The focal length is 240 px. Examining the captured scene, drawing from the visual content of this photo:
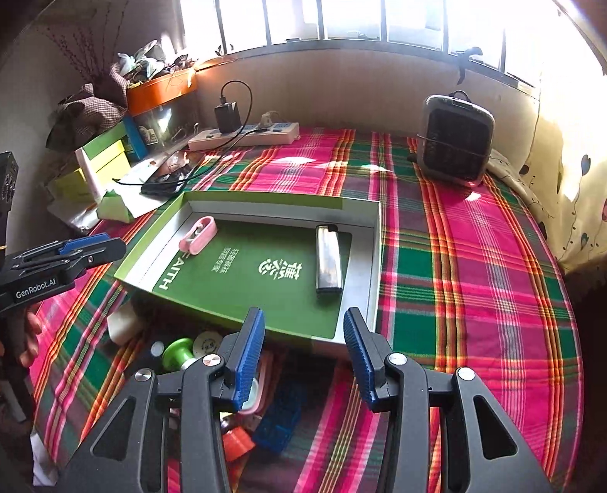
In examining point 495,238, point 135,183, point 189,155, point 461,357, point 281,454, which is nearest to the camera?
point 281,454

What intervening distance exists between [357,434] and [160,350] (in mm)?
156

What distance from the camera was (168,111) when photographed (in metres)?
0.498

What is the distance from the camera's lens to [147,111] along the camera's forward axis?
1.498 feet

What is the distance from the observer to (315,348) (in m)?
0.147

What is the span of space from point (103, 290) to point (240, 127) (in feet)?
1.430

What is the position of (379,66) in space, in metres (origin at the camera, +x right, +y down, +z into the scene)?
(0.165, -0.395, 0.387)

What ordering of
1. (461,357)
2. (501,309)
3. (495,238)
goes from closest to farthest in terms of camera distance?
(461,357), (501,309), (495,238)

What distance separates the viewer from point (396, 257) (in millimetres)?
221

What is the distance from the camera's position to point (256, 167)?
362mm

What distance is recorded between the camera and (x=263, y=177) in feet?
1.126

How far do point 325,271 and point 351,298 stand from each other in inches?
1.27

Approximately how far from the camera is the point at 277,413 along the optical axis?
0.132m

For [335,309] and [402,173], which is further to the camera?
[402,173]

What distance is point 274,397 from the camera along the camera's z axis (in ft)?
0.462

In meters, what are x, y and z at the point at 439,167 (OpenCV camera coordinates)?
(0.208, -0.122, 0.305)

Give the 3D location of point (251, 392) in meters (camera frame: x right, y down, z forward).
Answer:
(-0.033, 0.092, 0.127)

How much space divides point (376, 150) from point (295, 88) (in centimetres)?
27.7

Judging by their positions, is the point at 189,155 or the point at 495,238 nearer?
the point at 495,238

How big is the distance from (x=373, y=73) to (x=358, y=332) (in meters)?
0.538

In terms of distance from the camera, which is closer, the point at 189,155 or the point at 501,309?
the point at 501,309

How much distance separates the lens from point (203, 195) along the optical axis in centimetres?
27.3

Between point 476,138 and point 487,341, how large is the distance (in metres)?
0.270
